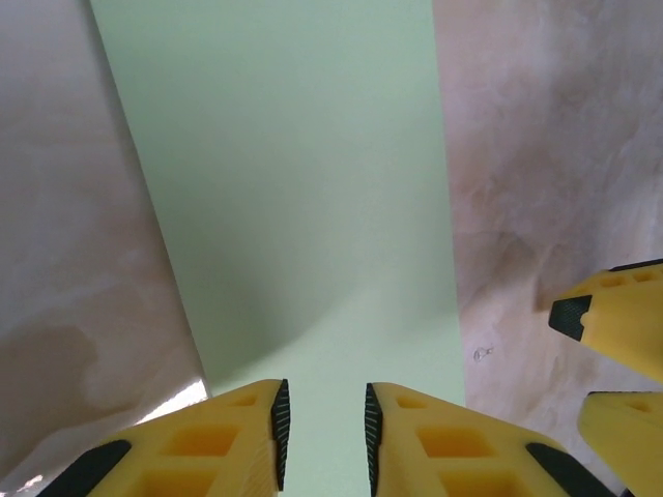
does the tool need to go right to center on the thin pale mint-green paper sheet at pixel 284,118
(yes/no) No.
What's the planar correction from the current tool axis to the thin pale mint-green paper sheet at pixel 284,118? Left by 11 mm and up by 57 mm.
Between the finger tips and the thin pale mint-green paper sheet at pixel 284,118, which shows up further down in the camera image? The finger tips.
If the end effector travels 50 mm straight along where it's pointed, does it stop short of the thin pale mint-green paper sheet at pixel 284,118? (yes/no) No.
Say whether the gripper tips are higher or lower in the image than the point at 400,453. Higher.
